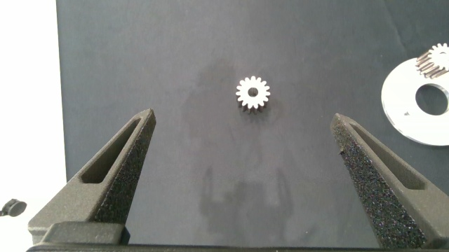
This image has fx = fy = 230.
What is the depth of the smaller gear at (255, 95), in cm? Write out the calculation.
True size ≈ 4.6 cm
Opposite edges: (238, 90), (268, 99)
Apparent size = sqrt((268 - 238)^2 + (99 - 90)^2) = 31 px
Depth = focal length * true size / apparent size = 230 * 4.6 / 31 = 34.1 cm
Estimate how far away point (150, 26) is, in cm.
41.3
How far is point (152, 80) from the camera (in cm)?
39.1
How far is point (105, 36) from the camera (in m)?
0.416
